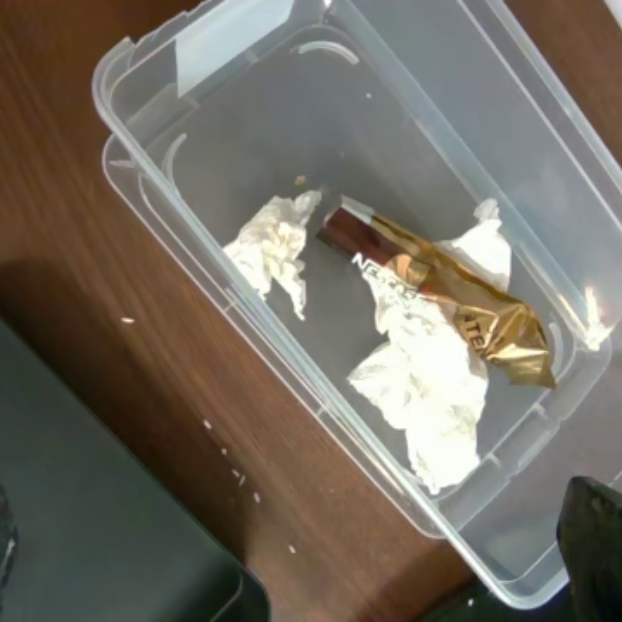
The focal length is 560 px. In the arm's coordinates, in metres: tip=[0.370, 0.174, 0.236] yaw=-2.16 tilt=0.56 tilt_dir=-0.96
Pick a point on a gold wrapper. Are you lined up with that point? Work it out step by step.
Gold wrapper: at (495, 320)
Where the gripper would land: (197, 391)
Error right in the picture ≈ 0.169 m
Error up in the picture ≈ 0.044 m
Picture right, in the arm's axes = (cos(yaw), sin(yaw)) = (cos(-2.16), sin(-2.16)) = (-0.556, -0.831)
Picture up, in the arm's axes = (-sin(yaw), cos(yaw)) = (0.831, -0.556)
Move = error right × picture right + error up × picture up = 0.169 × (-0.556, -0.831) + 0.044 × (0.831, -0.556) = (-0.057, -0.165) m
New position = tip + move = (0.370, 0.174) + (-0.057, -0.165) = (0.313, 0.009) m
Distance to move = √((-0.057)² + (-0.165)²) = 0.175 m
Lined up (within 0.02 m)? 0.175 ≥ 0.02, so no
